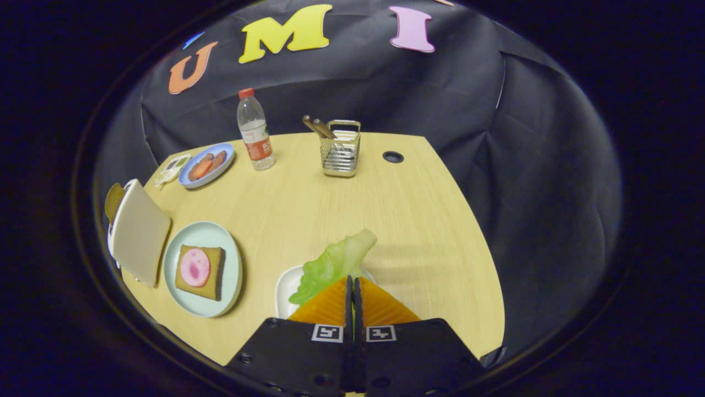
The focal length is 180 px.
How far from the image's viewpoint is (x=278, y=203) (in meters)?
0.32

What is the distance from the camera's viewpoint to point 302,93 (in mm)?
511

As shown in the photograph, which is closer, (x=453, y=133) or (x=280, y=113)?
(x=280, y=113)

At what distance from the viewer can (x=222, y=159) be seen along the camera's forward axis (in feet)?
1.29

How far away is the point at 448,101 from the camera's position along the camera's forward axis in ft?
1.78

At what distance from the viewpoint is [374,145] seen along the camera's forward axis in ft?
1.59

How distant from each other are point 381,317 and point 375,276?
0.525 ft

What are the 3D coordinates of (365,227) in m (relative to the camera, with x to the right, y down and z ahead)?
(0.014, 0.050, 0.297)

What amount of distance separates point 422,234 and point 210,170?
0.55m

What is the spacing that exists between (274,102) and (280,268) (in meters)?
0.65

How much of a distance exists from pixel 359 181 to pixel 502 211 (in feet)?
1.95

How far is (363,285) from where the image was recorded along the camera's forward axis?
12.2 cm

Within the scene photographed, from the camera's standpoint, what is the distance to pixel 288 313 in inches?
7.02

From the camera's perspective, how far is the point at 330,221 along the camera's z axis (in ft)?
0.99

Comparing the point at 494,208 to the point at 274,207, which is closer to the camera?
the point at 274,207

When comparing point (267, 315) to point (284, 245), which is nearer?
point (267, 315)

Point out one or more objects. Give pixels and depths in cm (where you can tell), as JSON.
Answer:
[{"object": "pink round slice", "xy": [195, 267]}, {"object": "leafy greens", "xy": [332, 264]}, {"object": "wooden table", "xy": [418, 220], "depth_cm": 31.2}, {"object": "toaster", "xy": [137, 231]}, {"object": "brown slice", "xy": [113, 202]}, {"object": "small white tray", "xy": [284, 292], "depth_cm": 20.2}]

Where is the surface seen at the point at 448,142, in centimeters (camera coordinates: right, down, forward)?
(42.1, -31.3, 70.2)
